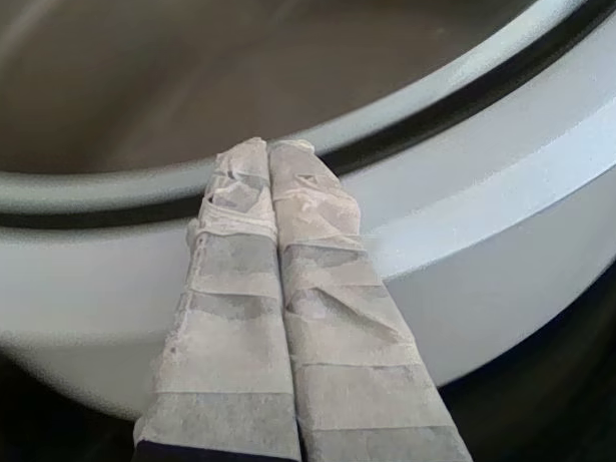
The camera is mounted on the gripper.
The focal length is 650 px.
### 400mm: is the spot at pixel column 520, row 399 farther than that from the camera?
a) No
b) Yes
a

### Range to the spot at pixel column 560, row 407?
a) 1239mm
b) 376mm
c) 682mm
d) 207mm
d

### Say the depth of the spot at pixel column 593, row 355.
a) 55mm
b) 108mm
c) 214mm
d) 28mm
c

